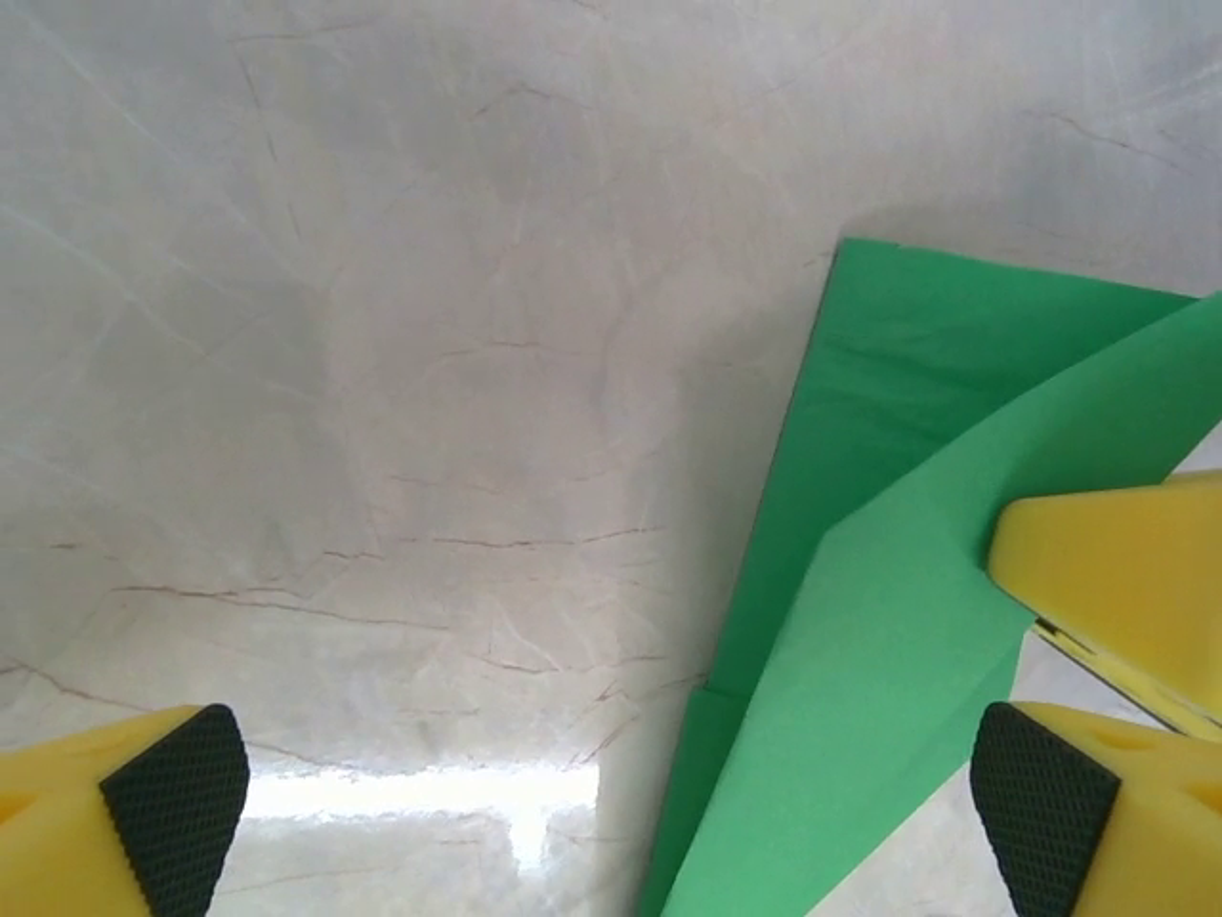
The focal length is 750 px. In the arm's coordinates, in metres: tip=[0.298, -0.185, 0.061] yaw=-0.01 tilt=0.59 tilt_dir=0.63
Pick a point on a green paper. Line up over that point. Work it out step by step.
Green paper: pixel (930, 339)
Going straight down, the gripper lands at: (484, 637)
Error right in the image ~ 0.097 m
Error up in the image ~ 0.053 m
Image right, in the arm's axes = (cos(yaw), sin(yaw)) = (cos(-0.01), sin(-0.01)) = (1.000, -0.010)
Image up, in the arm's axes = (-sin(yaw), cos(yaw)) = (0.010, 1.000)
Move = error right * image right + error up * image up = 0.097 * (1.000, -0.010) + 0.053 * (0.010, 1.000) = (0.098, 0.052) m
New position = tip + move = (0.298, -0.185) + (0.098, 0.052) = (0.396, -0.133) m
Distance to move = sqrt(0.098**2 + 0.052**2) = 0.111 m
Lined up before moving (within 0.02 m)? 0.111 >= 0.02, so no
